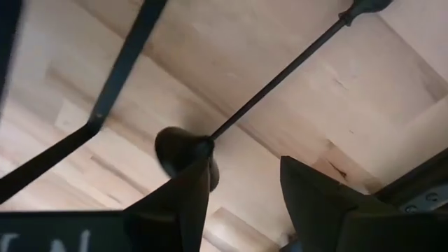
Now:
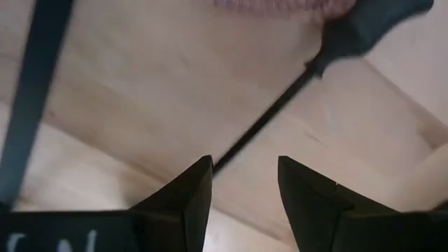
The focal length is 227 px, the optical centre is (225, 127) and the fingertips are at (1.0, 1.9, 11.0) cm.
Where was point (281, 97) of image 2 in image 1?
[317, 41]
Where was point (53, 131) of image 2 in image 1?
[148, 60]
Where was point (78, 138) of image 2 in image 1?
[163, 67]
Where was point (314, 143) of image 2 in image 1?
[337, 86]
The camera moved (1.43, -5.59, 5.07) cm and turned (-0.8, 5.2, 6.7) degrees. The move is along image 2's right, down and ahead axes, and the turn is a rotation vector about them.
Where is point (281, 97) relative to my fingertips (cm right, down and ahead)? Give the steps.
Match in image 1: (317, 41)
Lens distortion: small
Without the rotation = (317, 41) rotated by (0.8, -5.2, -6.7) degrees = (284, 31)
Shift in y = 31 - 97 = -66 px
Pixels from centre = 31 - 127 = -96 px
Depth = (focal length * move down - pixels from centre * move ahead) / shift = (227 * (-5.59) - (-96) * 5.07) / (-66) = (-1268.93 - (-486.72)) / (-66) = -782.21 / (-66) = 11.9 cm
Right of the camera = (x - centre x) * depth / focal length = (281 - 225) * 11.9 / 227 = 2.9 cm
Down from the camera = (y - centre y) * depth / focal length = (97 - 127) * 11.9 / 227 = -1.6 cm
Offset = (right, down, depth) - fingertips = (2.9, -1.6, 11.9) - (1.0, 1.9, 11.0) = (1.9, -3.5, 0.9) cm
Between the fingers? no
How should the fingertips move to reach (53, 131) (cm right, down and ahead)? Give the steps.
Match in image 1: (148, 60)
Lens distortion: small
Without the rotation = (148, 60) rotated by (0.8, -5.2, -6.7) degrees = (116, 65)
Shift in y = 65 - 131 = -66 px
Pixels from centre = 65 - 127 = -62 px
Depth = (focal length * move down - pixels from centre * move ahead) / shift = (227 * (-5.59) - (-62) * 5.07) / (-66) = (-1268.93 - (-314.34)) / (-66) = -954.59 / (-66) = 14.5 cm
Right of the camera ~ -11.2 cm
Down from the camera ~ 0.2 cm
Offset = (right, down, depth) - fingertips = (-11.2, 0.2, 14.5) - (1.0, 1.9, 11.0) = (-12.2, -1.7, 3.5) cm
Between the fingers? no
